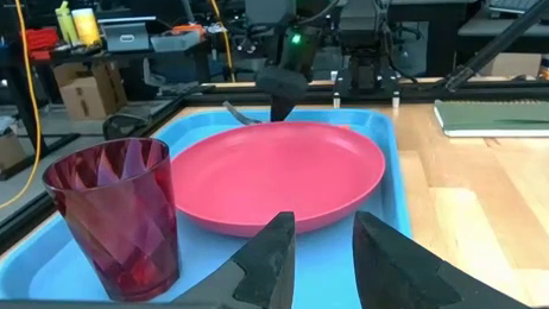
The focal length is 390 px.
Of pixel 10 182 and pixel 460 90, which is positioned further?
pixel 10 182

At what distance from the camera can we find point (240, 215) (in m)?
0.429

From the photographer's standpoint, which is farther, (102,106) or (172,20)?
(102,106)

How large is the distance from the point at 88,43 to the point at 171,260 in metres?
2.669

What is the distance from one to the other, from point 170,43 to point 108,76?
6.162 ft

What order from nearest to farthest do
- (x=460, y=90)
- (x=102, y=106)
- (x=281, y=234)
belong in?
1. (x=281, y=234)
2. (x=460, y=90)
3. (x=102, y=106)

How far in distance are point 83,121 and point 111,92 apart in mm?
431

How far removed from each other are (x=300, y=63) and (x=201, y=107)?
0.373 metres

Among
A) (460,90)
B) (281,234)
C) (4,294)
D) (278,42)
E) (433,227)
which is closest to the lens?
(281,234)

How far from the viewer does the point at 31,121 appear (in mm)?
3246

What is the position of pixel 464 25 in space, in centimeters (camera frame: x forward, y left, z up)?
(122.1, -61.1, 41.5)

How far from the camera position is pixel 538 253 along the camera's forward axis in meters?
0.345

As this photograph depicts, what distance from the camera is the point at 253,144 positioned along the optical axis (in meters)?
0.557

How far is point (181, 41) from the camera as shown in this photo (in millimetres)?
2486

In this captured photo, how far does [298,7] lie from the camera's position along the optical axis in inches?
17.57

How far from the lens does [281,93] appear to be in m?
0.513

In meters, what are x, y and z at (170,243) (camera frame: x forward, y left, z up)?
(0.331, 0.089, -0.076)

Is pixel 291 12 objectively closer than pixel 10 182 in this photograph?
Yes

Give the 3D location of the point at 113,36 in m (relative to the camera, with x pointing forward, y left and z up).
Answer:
(2.455, 1.010, 0.742)

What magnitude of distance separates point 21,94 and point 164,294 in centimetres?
341.8

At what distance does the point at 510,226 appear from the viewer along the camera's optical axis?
1.267ft

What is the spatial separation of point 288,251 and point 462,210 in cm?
39.7

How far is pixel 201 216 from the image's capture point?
0.372 meters
